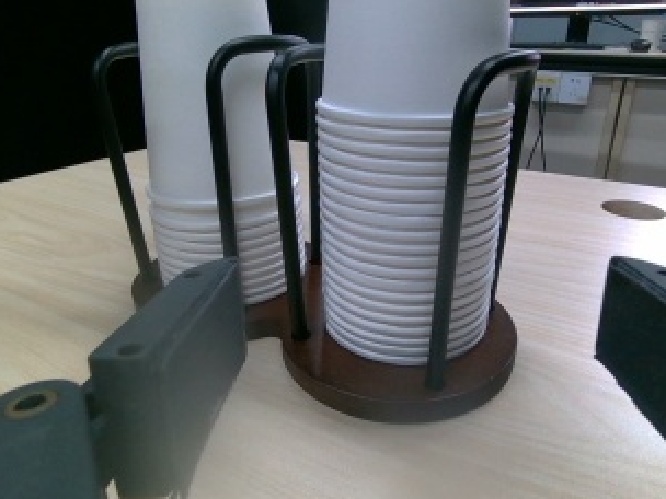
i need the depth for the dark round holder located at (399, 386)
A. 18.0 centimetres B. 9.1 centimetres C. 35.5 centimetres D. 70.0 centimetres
A. 18.0 centimetres
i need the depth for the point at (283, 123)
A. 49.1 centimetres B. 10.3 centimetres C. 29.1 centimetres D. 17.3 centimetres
D. 17.3 centimetres
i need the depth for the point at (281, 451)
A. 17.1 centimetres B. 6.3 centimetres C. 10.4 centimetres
A. 17.1 centimetres
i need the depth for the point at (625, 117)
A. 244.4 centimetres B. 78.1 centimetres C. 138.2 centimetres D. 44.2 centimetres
C. 138.2 centimetres
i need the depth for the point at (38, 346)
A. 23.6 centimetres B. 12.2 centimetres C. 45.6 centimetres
A. 23.6 centimetres
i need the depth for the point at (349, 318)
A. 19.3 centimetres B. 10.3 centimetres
A. 19.3 centimetres
